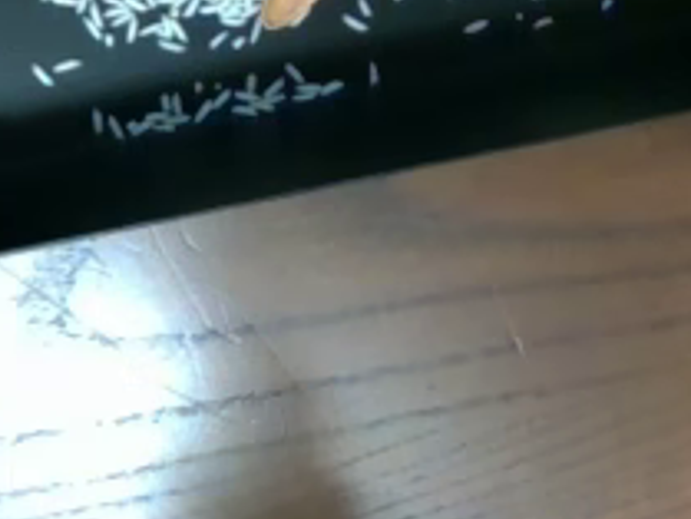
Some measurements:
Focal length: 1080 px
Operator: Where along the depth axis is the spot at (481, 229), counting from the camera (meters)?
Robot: Approximately 0.307 meters
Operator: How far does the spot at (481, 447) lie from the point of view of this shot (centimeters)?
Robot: Approximately 33.6 centimeters
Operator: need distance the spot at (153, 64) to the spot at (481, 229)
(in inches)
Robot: Approximately 4.0 inches
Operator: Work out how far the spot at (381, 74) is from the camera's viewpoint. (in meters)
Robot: Approximately 0.282 meters
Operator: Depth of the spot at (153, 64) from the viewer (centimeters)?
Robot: Approximately 27.1 centimeters
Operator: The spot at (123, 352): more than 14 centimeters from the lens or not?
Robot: Yes
